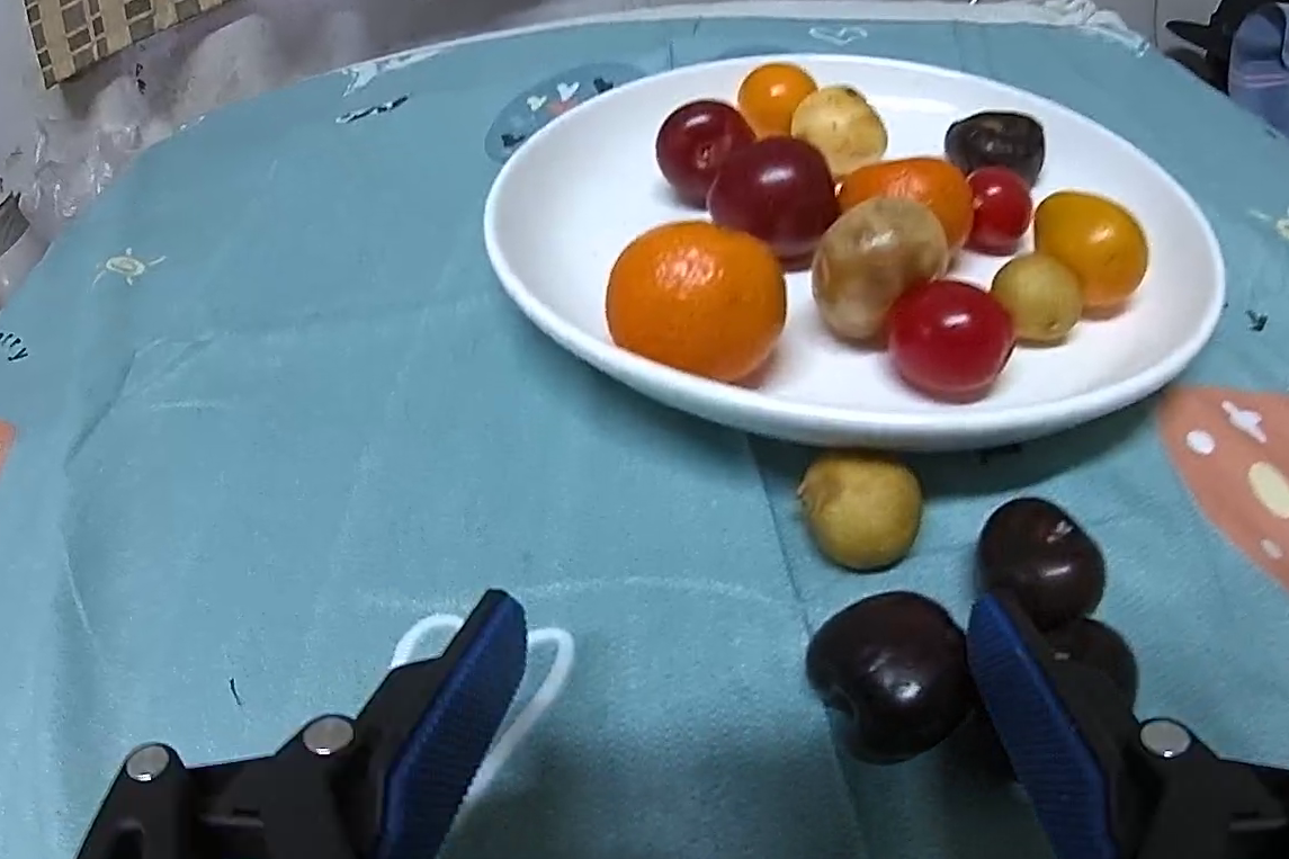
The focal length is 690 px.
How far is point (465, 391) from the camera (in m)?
0.19
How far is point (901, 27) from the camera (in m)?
0.45
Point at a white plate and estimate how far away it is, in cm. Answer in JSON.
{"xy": [564, 251], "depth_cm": 22.3}
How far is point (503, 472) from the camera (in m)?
0.17
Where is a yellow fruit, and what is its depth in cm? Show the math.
Position in the image: (862, 510)
Edge pixels: (799, 502), (920, 522)
Size in pixels = √((920 - 799)² + (522 - 502)²) = 123 px
Actual size ≈ 2.7 cm
Distance from the camera = focal length × actual size / size in pixels = 690 × 2.7 / 123 = 15.1 cm
